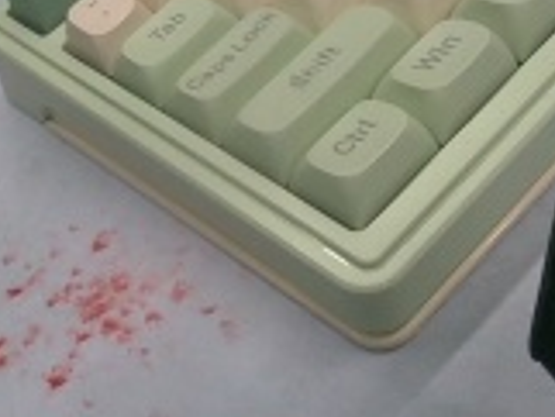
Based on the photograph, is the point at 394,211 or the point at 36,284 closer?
the point at 394,211

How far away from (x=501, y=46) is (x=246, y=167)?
5.2cm

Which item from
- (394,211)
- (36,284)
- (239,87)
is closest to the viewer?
(394,211)

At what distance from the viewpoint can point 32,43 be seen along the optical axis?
7.45 inches

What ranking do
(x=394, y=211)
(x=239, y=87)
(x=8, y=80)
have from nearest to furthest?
(x=394, y=211) → (x=239, y=87) → (x=8, y=80)

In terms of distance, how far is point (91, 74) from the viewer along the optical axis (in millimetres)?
177

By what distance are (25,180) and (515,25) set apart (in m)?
0.129

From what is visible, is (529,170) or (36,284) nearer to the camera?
(529,170)

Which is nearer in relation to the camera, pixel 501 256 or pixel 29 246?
pixel 501 256

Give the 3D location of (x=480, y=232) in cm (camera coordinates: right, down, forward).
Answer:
(3.7, 0.5, 14.2)

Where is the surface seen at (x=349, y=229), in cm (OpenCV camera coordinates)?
(1.3, 0.4, 13.8)

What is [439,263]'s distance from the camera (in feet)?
0.449

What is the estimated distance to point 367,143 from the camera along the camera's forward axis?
0.450 ft

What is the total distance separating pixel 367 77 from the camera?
0.494 feet

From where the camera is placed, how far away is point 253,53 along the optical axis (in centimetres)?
15.9

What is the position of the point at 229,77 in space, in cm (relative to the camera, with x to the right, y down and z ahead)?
(-1.0, -2.6, 15.6)

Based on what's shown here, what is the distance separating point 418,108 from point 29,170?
11.4 centimetres

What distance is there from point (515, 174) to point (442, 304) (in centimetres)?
2.7

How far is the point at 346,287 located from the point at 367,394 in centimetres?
2.2

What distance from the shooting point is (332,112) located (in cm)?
14.7

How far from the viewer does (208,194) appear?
0.152 m

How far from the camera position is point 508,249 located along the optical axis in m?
0.149

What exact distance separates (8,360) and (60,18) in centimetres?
8.6
